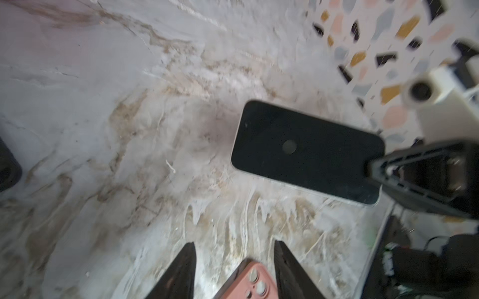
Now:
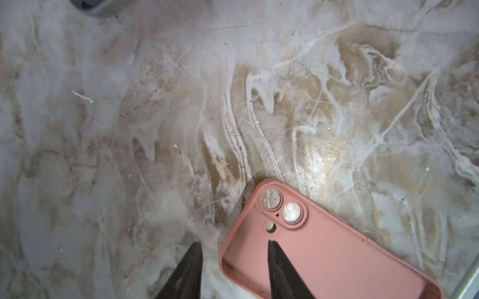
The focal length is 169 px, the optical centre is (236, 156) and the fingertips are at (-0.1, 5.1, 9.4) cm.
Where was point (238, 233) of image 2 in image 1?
[228, 295]
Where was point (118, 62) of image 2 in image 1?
[199, 159]
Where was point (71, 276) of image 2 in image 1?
out of view
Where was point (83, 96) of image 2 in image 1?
[171, 166]
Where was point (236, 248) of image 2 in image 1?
out of view
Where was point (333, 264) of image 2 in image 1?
out of view
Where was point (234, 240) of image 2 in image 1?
out of view
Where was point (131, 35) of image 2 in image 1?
[212, 150]
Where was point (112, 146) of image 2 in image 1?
[174, 204]
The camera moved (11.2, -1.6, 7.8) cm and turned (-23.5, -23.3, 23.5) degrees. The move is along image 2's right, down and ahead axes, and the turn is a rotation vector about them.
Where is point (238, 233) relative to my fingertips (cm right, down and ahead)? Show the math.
In image 1: (228, 295)
Lens distortion: small
Corrected for the turn = (228, 295) rotated by (23.5, 23.3, -23.5) degrees = (332, 194)
Disparity in x = 332 - 238 = 94 px
Pixels from centre = 332 - 236 = 96 px
Depth = (focal length * move right - pixels from centre * move ahead) / disparity = (169 * 11.2 - 96 * 7.8) / 94 = (1892.8 - 748.8) / 94 = 1144 / 94 = 12.2 cm
Right of the camera: about 0.1 cm
Down from the camera: about 5.1 cm
From the fingertips = (right, down, depth) - fingertips = (0.1, 5.1, 12.2) - (-0.1, 5.1, 9.4) = (0.2, 0.0, 2.8) cm
Is that point where the fingertips would close? no
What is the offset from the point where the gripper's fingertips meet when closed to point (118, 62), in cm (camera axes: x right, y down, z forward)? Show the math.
In image 1: (199, 159)
Lens distortion: small
Corrected for the turn = (199, 159) rotated by (23.5, 23.3, -23.5) degrees = (257, 89)
Disparity in x = 257 - 118 = 139 px
Pixels from centre = 257 - 236 = 21 px
Depth = (focal length * move right - pixels from centre * move ahead) / disparity = (169 * 11.2 - 21 * 7.8) / 139 = (1892.8 - 163.8) / 139 = 1729 / 139 = 12.4 cm
Right of the camera: about -8.7 cm
Down from the camera: about -6.5 cm
From the fingertips = (right, down, depth) - fingertips = (-8.7, -6.5, 12.4) - (-0.1, 5.1, 9.4) = (-8.6, -11.6, 3.0) cm
Is that point where the fingertips would close? no
